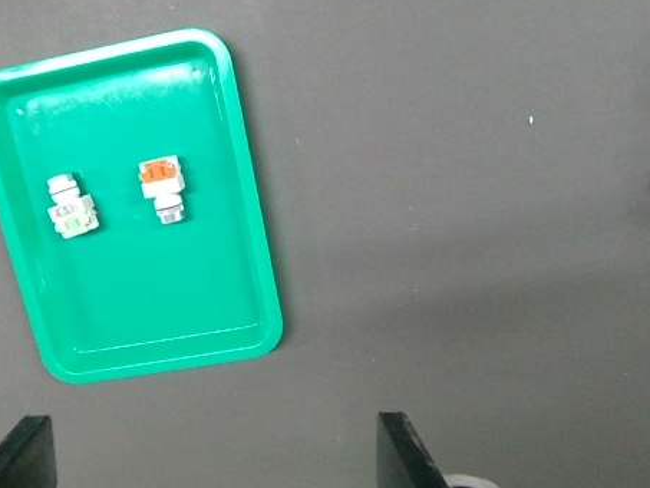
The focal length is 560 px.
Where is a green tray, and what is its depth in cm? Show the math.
Position in the image: (138, 296)
Edges: (92, 51), (158, 370)
Apparent span = sqrt((158 - 92)^2 + (370 - 51)^2) = 326 px
Physical span: about 33.0 cm
Distance = focal length * physical span / apparent span = 560 * 33.0 / 326 = 56.7 cm
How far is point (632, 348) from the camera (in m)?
0.581
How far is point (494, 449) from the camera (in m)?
0.620
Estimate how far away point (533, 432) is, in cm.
61.2
